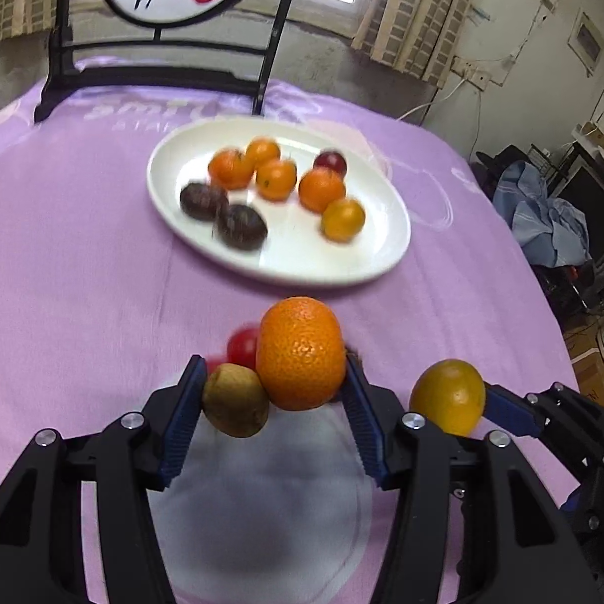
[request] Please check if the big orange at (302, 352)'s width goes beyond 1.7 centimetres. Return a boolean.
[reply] true
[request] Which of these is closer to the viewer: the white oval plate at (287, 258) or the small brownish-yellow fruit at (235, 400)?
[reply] small brownish-yellow fruit
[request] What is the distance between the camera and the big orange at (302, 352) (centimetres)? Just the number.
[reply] 10.1
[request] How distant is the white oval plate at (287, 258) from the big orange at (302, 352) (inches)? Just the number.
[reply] 6.0
